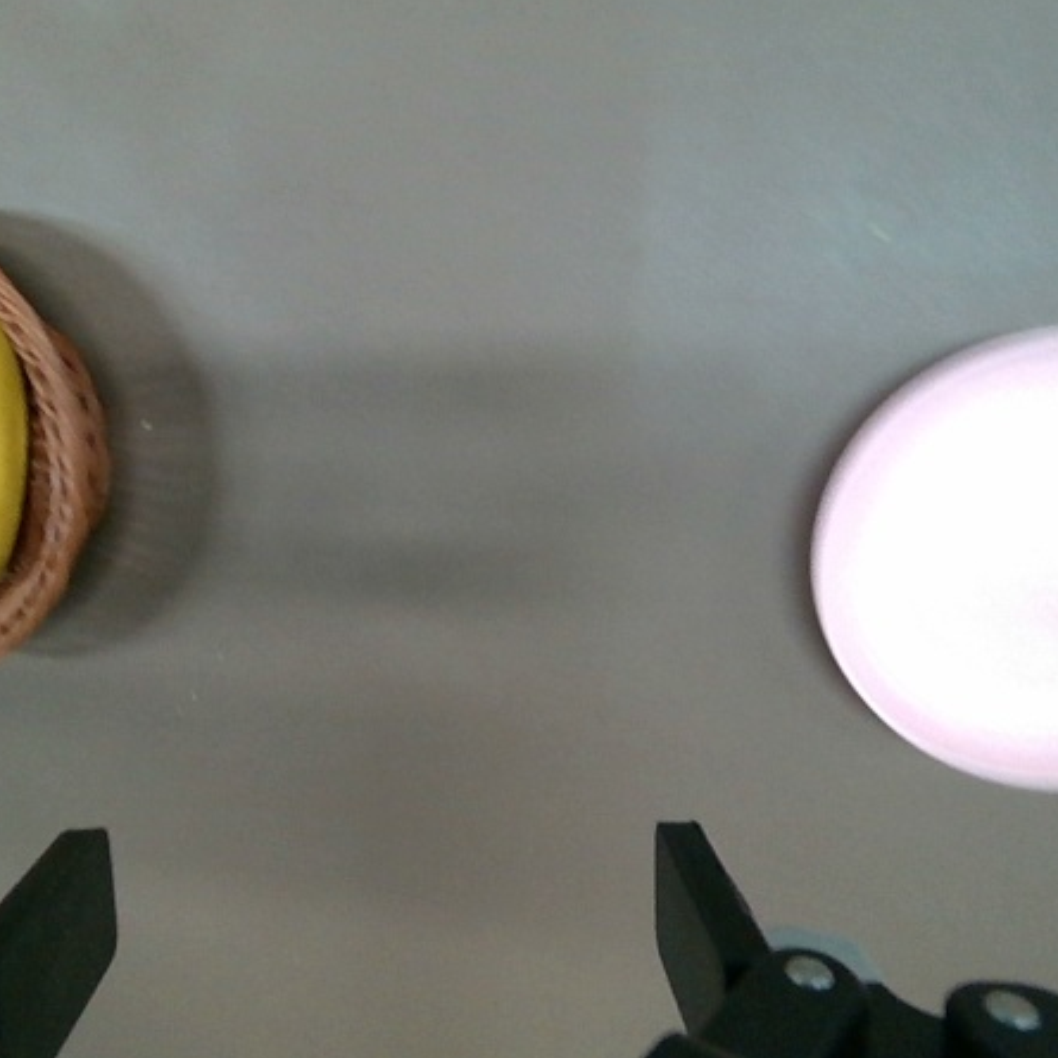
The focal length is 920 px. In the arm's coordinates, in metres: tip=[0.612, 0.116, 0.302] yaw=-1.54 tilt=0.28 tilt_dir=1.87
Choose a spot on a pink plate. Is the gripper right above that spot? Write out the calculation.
Pink plate: at (1006, 564)
Where the gripper would land: (580, 516)
Error right in the picture ≈ 0.189 m
Error up in the picture ≈ -0.014 m
Picture right, in the arm's axes = (cos(yaw), sin(yaw)) = (cos(-1.54), sin(-1.54)) = (0.031, -1.000)
Picture up, in the arm's axes = (-sin(yaw), cos(yaw)) = (1.000, 0.031)
Move = error right × picture right + error up × picture up = 0.189 × (0.031, -1.000) + (-0.014) × (1.000, 0.031) = (-0.008, -0.189) m
Goal = tip + move = (0.612, 0.116) + (-0.008, -0.189) = (0.604, -0.073) m
Distance to move = √((-0.008)² + (-0.189)²) = 0.189 m
Lined up (within 0.02 m)? 0.189 ≥ 0.02, so no
